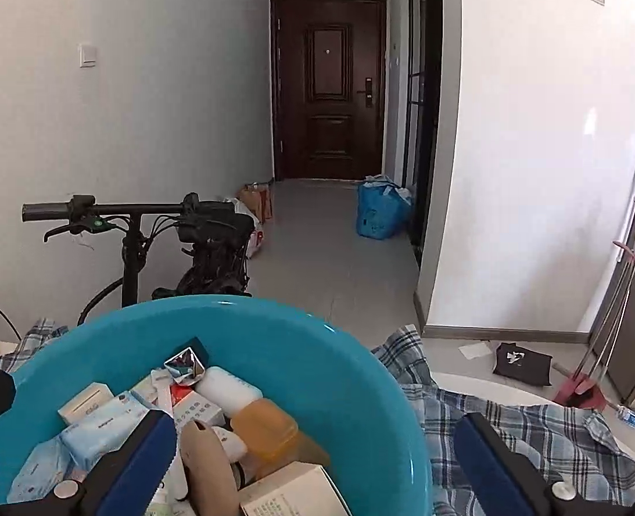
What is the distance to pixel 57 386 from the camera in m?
0.253

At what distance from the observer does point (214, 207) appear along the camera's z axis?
815 millimetres

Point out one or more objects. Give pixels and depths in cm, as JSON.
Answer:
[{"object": "orange soap box", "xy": [265, 429], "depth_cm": 25.2}]

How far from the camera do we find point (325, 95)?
3.651 m

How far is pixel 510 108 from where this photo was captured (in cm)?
111.5

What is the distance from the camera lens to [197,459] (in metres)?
0.180

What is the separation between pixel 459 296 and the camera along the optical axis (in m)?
1.498

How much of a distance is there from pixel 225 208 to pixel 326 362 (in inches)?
25.01

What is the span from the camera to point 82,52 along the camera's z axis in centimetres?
88.2

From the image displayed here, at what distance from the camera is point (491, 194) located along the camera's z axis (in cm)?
127.9

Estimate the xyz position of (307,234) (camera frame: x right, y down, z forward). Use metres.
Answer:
(-0.073, -0.176, 2.667)

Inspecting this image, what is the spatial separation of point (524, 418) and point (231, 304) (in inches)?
12.65

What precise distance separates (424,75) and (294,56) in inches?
75.86

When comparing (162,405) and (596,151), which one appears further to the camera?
(596,151)

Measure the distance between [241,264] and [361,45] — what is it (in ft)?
10.128

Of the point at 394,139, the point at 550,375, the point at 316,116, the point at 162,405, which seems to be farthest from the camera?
the point at 316,116

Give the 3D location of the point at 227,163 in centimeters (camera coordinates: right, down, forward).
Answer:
(-65.6, -71.4, 253.5)

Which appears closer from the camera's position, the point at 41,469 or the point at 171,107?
the point at 41,469
